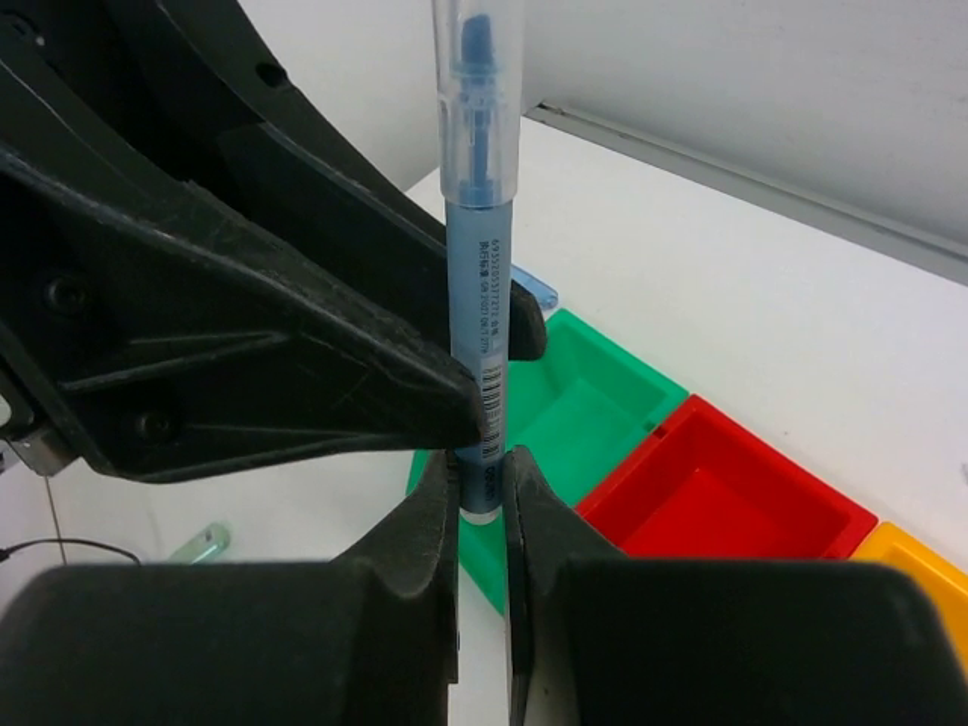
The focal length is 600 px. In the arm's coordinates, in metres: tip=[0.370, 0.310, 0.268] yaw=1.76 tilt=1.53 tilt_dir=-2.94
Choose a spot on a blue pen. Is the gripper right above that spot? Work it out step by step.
Blue pen: at (474, 303)
Where the gripper would land: (483, 460)
Error right in the image: about 0.015 m
Error up in the image: about -0.002 m
Image right, in the arm's axes = (cos(yaw), sin(yaw)) = (cos(1.76), sin(1.76)) = (-0.188, 0.982)
Image up, in the arm's axes = (-sin(yaw), cos(yaw)) = (-0.982, -0.188)
Move = error right * image right + error up * image up = 0.015 * (-0.188, 0.982) + (-0.002) * (-0.982, -0.188) = (-0.001, 0.015) m
Goal = tip + move = (0.370, 0.310) + (-0.001, 0.015) = (0.369, 0.325) m
Distance to move = sqrt((-0.001)^2 + 0.015^2) = 0.015 m
Lined up (within 0.02 m)? 0.015 < 0.02, so yes
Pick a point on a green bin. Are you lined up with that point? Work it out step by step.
Green bin: at (605, 400)
Where the gripper would land: (483, 460)
Error right in the image: about 0.015 m
Error up in the image: about 0.203 m
Image right, in the arm's axes = (cos(yaw), sin(yaw)) = (cos(1.76), sin(1.76)) = (-0.188, 0.982)
Image up, in the arm's axes = (-sin(yaw), cos(yaw)) = (-0.982, -0.188)
Move = error right * image right + error up * image up = 0.015 * (-0.188, 0.982) + 0.203 * (-0.982, -0.188) = (-0.202, -0.023) m
Goal = tip + move = (0.370, 0.310) + (-0.202, -0.023) = (0.168, 0.287) m
Distance to move = sqrt((-0.202)^2 + (-0.023)^2) = 0.203 m
Lined up (within 0.02 m)? 0.203 >= 0.02, so no
